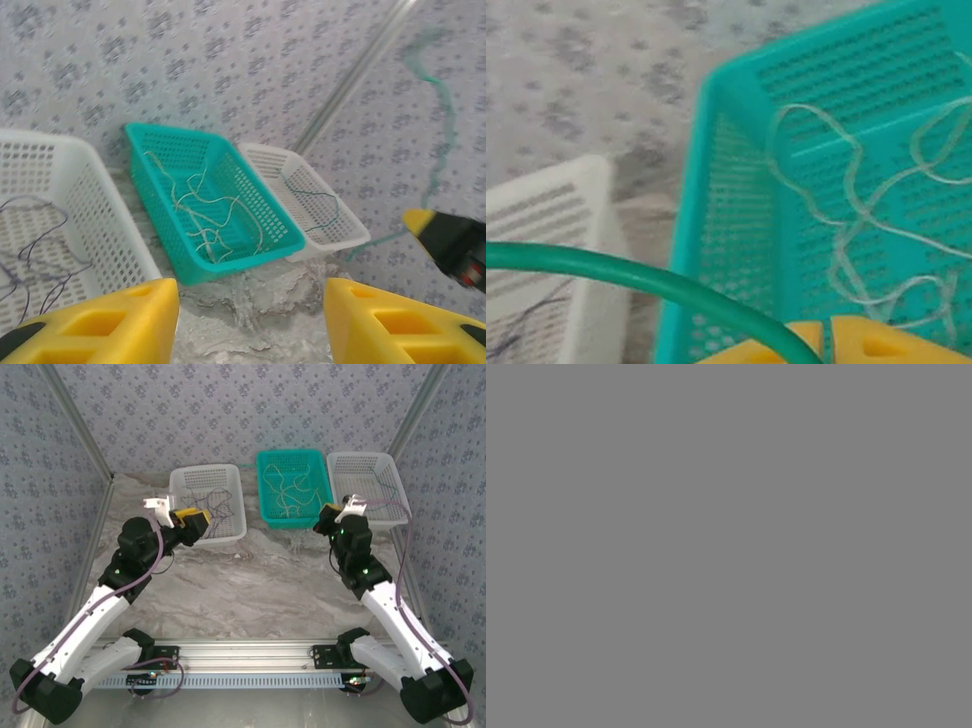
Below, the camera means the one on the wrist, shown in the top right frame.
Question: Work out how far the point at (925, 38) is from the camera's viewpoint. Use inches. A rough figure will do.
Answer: 21 in

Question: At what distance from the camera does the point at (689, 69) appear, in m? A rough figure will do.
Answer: 0.60 m

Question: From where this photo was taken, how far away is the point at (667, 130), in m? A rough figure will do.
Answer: 0.65 m

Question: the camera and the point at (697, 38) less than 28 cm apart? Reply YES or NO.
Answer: NO

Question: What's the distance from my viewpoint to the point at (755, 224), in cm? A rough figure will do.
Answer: 51 cm

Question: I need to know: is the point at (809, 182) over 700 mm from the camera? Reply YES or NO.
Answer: NO

